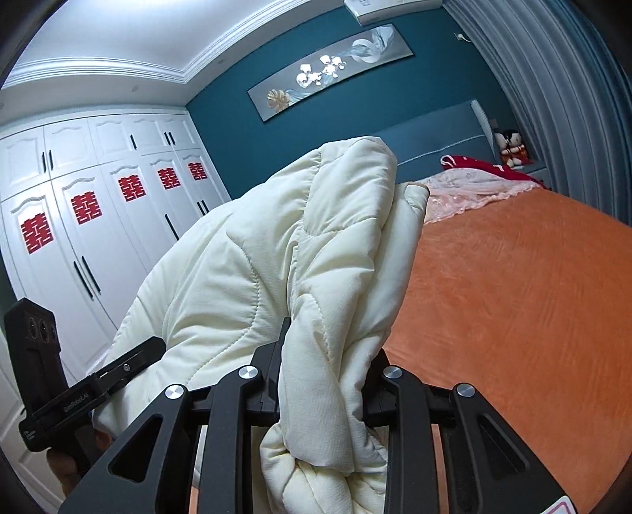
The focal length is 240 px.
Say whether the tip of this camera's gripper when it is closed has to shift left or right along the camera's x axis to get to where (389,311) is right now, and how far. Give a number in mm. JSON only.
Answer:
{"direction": "right", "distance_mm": 27}

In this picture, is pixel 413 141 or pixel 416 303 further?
pixel 413 141

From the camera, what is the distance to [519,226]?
0.726m

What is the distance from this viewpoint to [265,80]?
5.531 feet

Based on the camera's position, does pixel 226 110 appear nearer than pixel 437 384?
No

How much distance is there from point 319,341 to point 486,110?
225.7 centimetres

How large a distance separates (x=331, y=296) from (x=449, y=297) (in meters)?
0.688

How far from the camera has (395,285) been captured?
92 mm

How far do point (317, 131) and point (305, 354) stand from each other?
2039 millimetres

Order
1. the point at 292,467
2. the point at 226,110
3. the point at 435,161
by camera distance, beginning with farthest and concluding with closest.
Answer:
the point at 226,110 > the point at 435,161 > the point at 292,467

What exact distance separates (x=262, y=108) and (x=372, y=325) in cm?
229.0

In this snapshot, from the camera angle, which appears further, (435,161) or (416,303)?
(435,161)

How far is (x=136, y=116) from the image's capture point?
4.313 feet

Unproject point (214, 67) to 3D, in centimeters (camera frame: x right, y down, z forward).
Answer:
(-95.5, -185.2, 156.2)

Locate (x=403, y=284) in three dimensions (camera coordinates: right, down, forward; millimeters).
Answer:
(35, 7, 94)

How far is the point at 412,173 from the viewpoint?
157.2 cm

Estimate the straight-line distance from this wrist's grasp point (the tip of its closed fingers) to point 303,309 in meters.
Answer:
0.053

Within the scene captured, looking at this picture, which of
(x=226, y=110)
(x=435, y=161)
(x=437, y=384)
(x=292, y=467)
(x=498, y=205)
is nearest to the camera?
(x=292, y=467)

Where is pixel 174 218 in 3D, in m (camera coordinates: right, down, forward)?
(-1.068, -0.359, 1.591)

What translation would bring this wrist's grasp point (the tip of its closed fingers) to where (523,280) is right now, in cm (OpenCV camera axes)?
(58.9, 0.5, 37.5)

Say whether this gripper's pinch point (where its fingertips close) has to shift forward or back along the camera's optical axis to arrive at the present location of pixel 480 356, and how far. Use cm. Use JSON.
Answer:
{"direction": "forward", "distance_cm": 28.3}

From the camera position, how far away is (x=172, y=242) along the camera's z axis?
152.1cm

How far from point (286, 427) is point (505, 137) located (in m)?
2.281

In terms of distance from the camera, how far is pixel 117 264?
1091mm

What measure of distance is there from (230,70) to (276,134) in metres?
0.922

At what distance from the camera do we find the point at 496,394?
312mm

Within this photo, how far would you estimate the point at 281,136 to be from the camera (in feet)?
6.129
